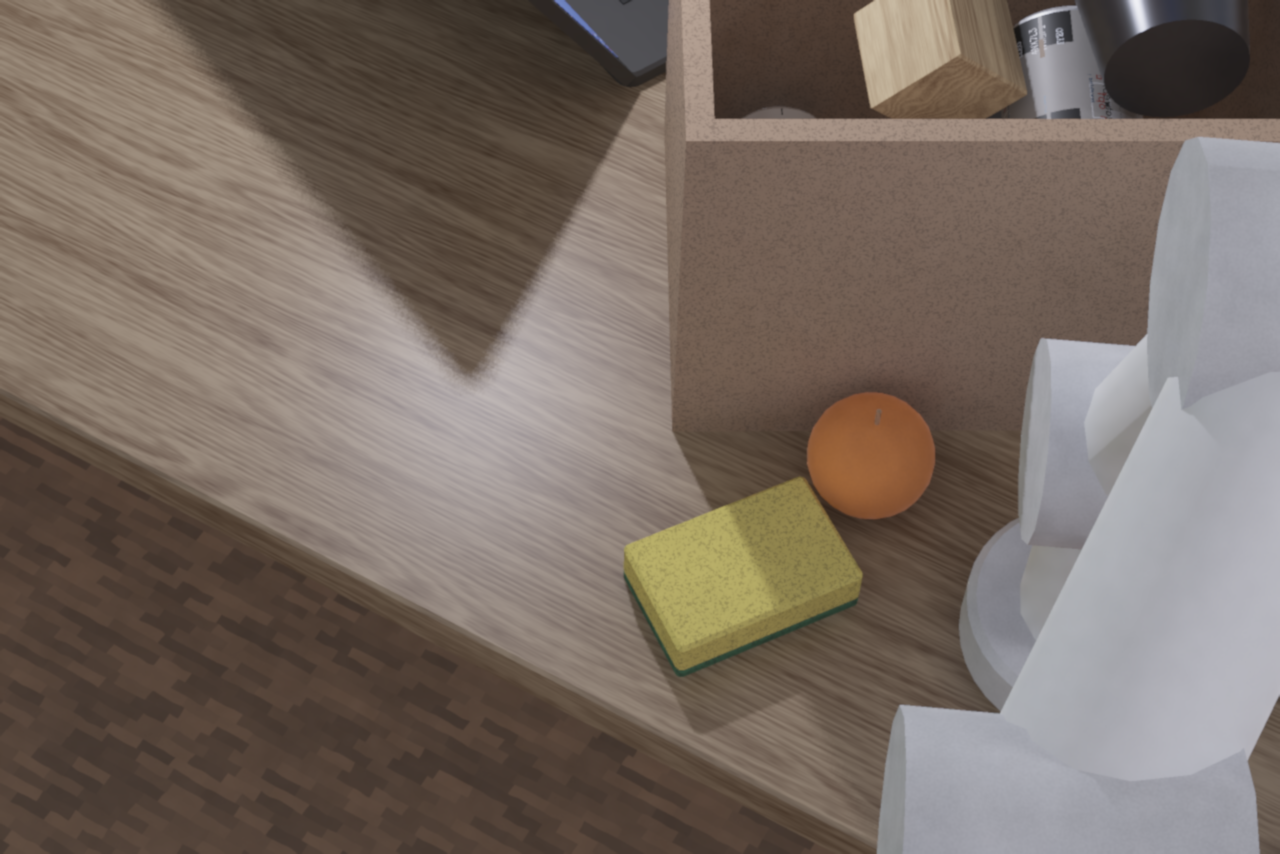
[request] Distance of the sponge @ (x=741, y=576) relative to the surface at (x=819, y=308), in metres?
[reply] About 0.130 m, straight-line.
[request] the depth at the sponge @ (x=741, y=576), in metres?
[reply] It's roughly 1.057 m from the lens.
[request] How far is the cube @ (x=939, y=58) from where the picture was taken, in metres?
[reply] 1.037 m.
